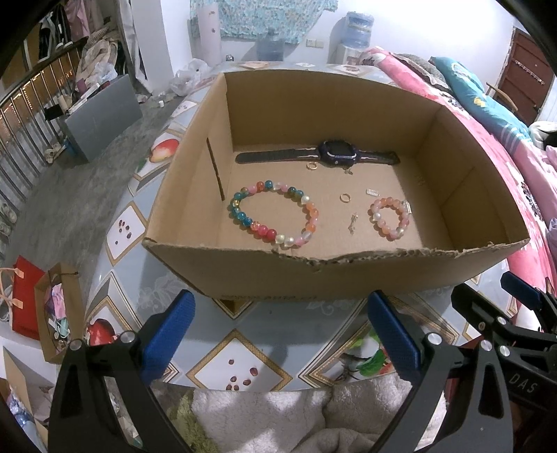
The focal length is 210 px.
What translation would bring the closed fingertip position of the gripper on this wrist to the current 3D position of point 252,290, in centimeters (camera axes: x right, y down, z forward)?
(-1.8, 0.4, 1.4)

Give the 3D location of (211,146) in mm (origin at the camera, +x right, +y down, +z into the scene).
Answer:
(-62, -81, 179)

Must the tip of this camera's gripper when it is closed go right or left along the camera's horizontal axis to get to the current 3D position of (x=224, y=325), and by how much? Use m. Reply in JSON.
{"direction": "left", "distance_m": 0.048}

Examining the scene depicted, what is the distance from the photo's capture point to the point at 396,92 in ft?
0.660

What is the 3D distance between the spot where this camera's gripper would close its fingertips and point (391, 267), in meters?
0.069

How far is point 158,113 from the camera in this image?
4.018 ft

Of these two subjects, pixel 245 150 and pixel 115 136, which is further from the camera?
pixel 115 136

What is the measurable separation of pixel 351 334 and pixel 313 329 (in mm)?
36

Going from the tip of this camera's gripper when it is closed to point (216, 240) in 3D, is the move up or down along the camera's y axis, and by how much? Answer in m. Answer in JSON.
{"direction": "up", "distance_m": 0.028}

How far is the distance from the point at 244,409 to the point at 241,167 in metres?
0.274

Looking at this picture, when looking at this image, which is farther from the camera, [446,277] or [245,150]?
[245,150]

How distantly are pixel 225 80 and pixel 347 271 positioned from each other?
0.243 metres

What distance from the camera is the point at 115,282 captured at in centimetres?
18.3

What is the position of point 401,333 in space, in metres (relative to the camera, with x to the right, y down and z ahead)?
(0.050, 0.040, 0.070)

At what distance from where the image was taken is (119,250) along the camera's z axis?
0.202 m

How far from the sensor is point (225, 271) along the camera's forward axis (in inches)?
4.31

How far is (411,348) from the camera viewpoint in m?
0.061

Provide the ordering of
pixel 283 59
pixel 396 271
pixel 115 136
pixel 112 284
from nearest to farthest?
pixel 396 271
pixel 112 284
pixel 115 136
pixel 283 59

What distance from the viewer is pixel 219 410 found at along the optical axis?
135 mm

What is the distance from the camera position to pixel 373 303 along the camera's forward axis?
0.102 meters

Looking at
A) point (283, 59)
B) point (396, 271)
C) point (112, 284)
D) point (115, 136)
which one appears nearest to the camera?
point (396, 271)

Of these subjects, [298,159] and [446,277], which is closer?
[446,277]

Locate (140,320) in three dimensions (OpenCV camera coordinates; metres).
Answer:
(-0.138, 0.085, 0.167)

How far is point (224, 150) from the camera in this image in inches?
9.13

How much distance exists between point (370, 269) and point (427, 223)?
0.198 meters

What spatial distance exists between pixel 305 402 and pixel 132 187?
33.4 centimetres

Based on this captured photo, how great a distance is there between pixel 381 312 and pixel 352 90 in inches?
9.87
